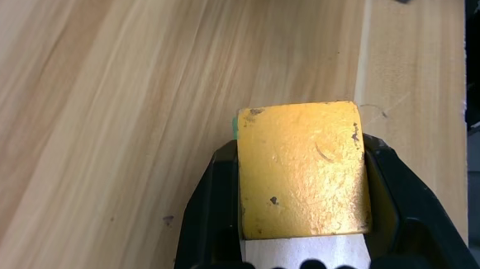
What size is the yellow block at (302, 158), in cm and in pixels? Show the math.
True size ≈ 4.4 cm
Edges: (299, 104), (307, 235)
Size in pixels = √((307 - 299)² + (235 - 104)²) = 131 px
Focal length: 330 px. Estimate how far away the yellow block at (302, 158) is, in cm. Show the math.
Depth = focal length × true size / size in pixels = 330 × 4.4 / 131 = 11.1 cm
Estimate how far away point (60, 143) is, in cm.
23.2
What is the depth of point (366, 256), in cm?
22.7
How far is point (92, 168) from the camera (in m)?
0.229
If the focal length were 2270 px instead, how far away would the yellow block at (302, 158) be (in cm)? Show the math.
Depth = focal length × true size / size in pixels = 2270 × 4.4 / 131 = 76.2 cm
